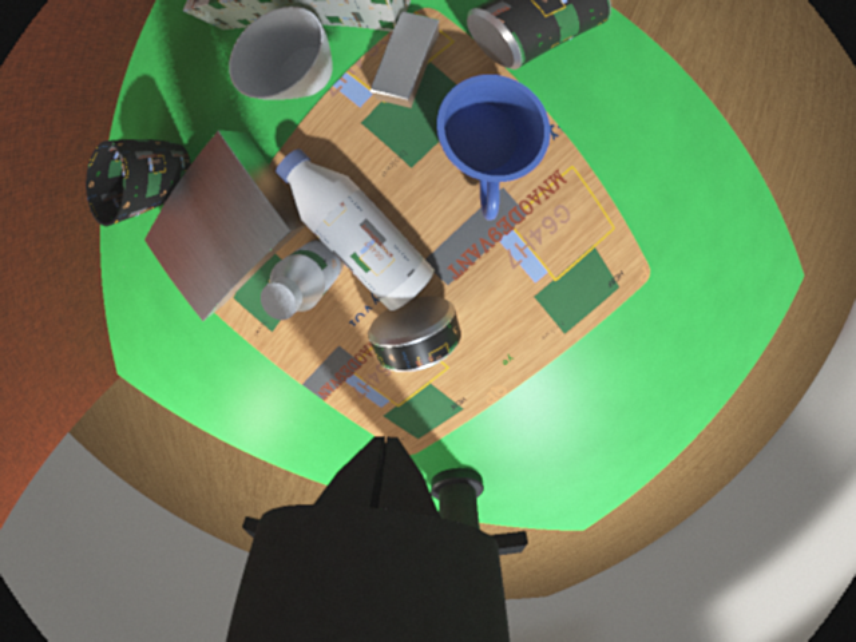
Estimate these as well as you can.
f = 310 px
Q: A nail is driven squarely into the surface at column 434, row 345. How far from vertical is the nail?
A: 28°
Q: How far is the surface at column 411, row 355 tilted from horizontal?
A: 0°
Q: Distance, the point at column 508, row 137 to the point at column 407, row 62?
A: 0.113 metres
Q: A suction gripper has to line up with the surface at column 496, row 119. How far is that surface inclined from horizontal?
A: 0°
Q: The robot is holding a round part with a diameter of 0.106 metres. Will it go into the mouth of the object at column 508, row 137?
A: nope
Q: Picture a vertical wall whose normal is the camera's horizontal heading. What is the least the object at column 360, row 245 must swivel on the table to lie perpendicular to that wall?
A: 42°
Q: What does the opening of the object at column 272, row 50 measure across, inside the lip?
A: 0.080 metres
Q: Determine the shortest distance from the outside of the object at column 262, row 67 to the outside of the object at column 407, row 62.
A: 0.042 metres
